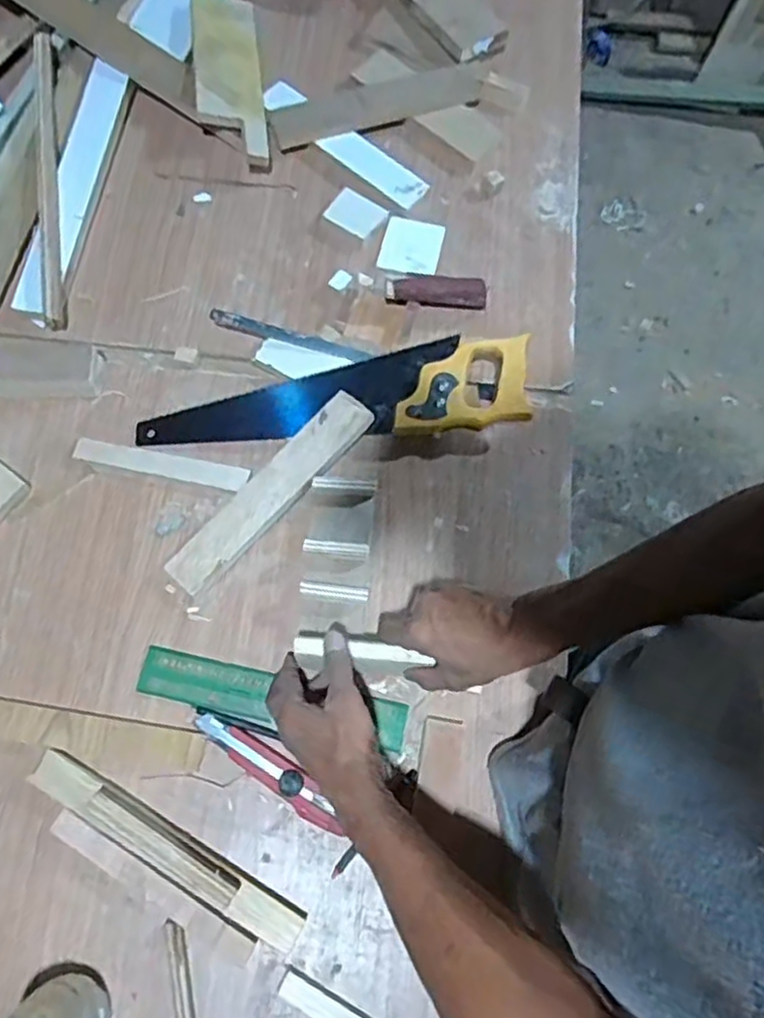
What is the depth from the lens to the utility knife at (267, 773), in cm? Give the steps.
Opposite edges: (196, 712), (341, 832)
Physical size across the line of sight ≈ 16.9 cm
Apparent size = √((341 - 196)² + (832 - 712)²) = 188 px
Focal length ≈ 690 px
Distance from the camera = focal length × physical size / apparent size = 690 × 16.9 / 188 = 62.0 cm
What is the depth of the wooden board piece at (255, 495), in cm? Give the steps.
Opposite edges: (360, 403), (176, 586)
Physical size across the line of sight ≈ 25.6 cm
Apparent size = √((360 - 176)² + (586 - 403)²) = 260 px
Distance from the camera = focal length × physical size / apparent size = 690 × 25.6 / 260 = 67.9 cm
